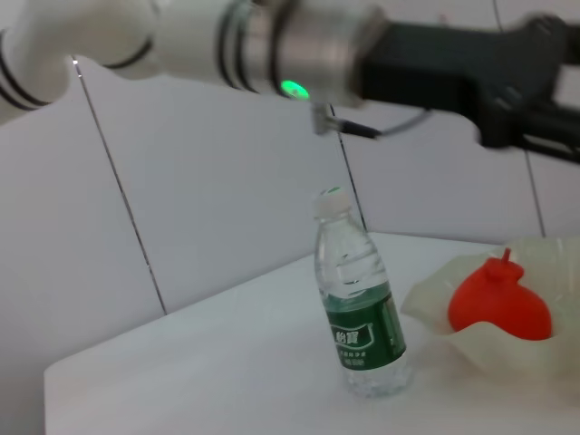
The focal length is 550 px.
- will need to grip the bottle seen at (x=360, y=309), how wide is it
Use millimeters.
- About 58 millimeters.
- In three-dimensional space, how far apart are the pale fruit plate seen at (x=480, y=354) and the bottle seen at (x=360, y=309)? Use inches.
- About 4 inches.
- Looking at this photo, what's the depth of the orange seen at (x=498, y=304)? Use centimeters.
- About 47 centimeters.
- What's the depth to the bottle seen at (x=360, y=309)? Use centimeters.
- About 45 centimeters.
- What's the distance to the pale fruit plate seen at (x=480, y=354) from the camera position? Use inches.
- About 17 inches.
